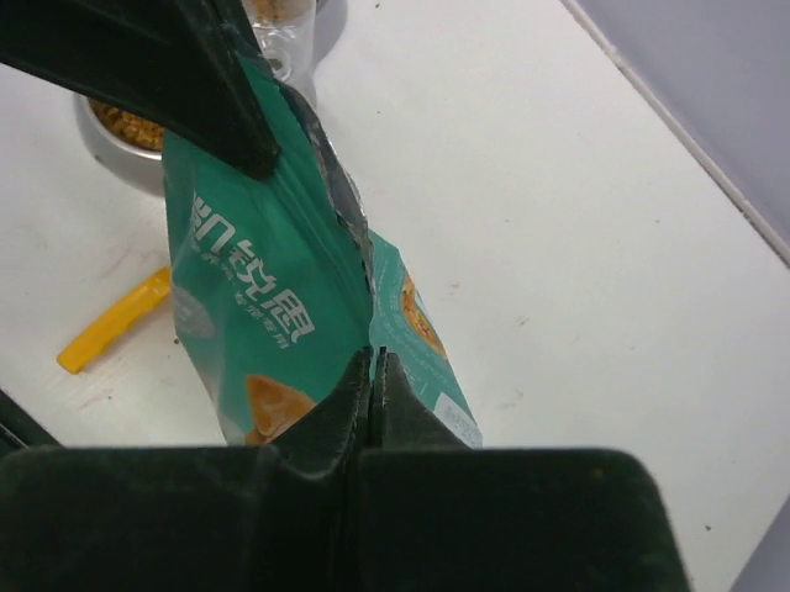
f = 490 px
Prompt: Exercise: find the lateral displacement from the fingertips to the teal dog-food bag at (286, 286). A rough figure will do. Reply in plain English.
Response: The sideways correction needed to align the end effector with the teal dog-food bag at (286, 286) is 3 cm left.

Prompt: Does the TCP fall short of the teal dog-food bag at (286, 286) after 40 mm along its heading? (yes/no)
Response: No.

